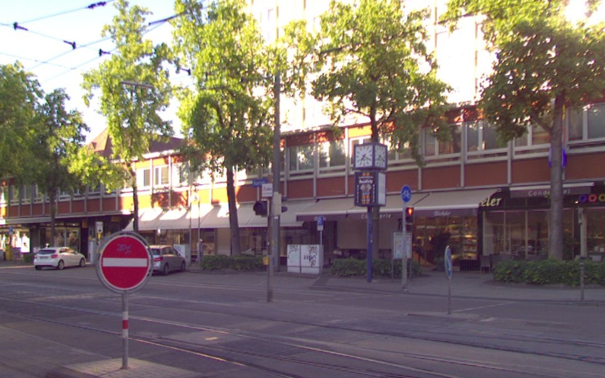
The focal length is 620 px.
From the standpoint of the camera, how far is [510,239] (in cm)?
3180

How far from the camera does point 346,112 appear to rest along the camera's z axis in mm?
29613

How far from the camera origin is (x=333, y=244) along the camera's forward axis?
123 ft

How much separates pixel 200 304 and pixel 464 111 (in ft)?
62.8

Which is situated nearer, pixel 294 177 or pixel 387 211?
pixel 387 211

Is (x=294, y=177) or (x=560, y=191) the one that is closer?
(x=560, y=191)

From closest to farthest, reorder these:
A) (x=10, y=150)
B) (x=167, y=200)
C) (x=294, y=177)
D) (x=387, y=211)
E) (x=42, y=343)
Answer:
(x=42, y=343)
(x=387, y=211)
(x=294, y=177)
(x=167, y=200)
(x=10, y=150)

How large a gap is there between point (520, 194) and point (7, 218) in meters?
49.6

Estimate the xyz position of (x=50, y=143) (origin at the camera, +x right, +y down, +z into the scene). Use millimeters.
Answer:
(-19114, -3327, 45770)

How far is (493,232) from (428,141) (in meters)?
5.67

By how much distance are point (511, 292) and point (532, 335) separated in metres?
11.5

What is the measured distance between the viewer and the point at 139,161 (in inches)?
1619

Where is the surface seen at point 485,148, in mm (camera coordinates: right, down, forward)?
(8522, -1796, 29888)

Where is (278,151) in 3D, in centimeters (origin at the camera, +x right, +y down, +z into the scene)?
(-130, -192, 3287)

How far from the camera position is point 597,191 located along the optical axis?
2839 cm

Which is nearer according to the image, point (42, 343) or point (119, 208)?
point (42, 343)

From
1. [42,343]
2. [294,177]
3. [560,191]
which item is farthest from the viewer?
[294,177]

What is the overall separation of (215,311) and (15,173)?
45.0 meters

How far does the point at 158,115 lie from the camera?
43482 mm

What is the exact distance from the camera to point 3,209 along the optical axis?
60093 mm

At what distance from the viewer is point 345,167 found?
1511 inches

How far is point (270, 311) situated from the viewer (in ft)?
46.0

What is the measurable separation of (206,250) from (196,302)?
30.1m
